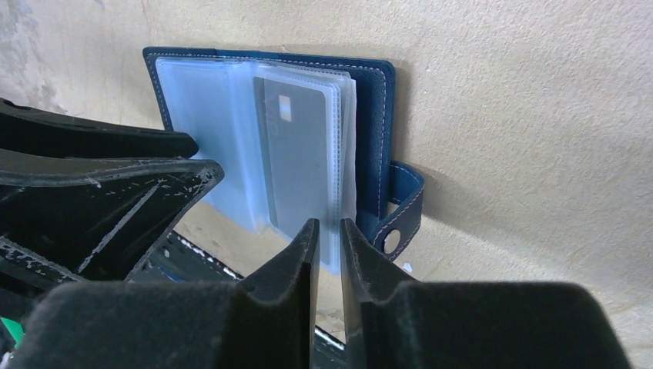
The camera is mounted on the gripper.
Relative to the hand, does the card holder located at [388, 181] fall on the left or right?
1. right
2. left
1.

